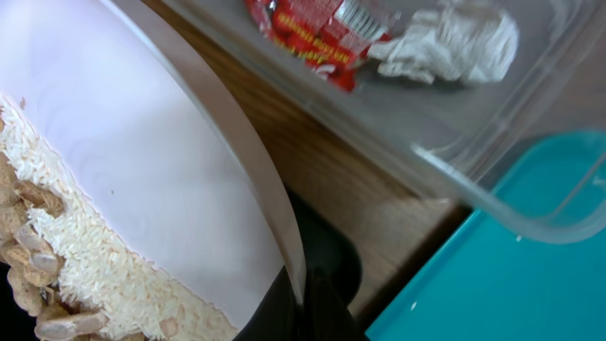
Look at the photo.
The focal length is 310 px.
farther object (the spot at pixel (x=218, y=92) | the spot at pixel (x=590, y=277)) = The spot at pixel (x=590, y=277).
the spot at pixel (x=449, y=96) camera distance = 20.4 centimetres.
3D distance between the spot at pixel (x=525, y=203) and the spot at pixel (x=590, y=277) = 5.8 centimetres.
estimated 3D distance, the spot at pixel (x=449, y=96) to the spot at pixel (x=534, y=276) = 12.7 centimetres.
